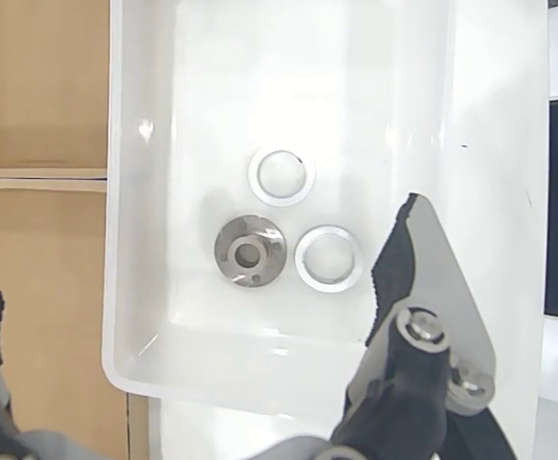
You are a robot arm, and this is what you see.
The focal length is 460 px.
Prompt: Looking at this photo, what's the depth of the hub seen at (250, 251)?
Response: 35.7 cm.

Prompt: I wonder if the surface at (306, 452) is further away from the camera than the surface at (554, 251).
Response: No.

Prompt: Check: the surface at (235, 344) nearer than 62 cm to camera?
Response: Yes.

